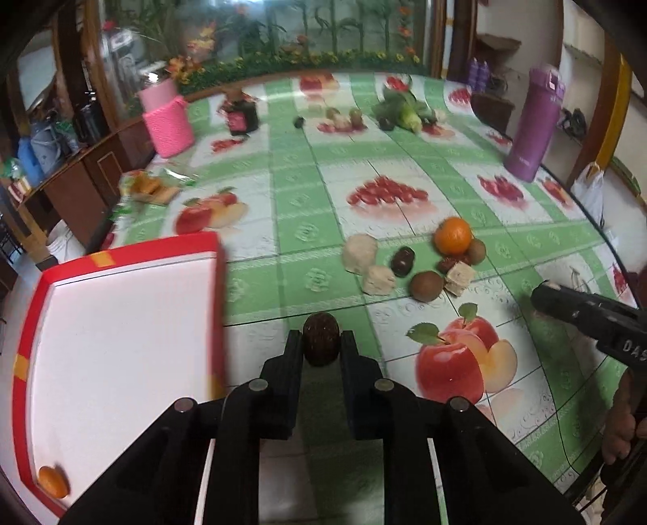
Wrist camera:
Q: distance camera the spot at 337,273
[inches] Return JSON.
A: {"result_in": 7.7}
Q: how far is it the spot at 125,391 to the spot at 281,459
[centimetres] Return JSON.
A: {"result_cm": 12.4}
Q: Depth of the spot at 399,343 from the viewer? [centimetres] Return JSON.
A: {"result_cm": 15.7}
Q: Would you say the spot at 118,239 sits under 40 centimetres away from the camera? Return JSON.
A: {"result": true}
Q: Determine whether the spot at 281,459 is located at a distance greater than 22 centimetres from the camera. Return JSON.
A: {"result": false}
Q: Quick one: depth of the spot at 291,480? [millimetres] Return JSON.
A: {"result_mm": 107}
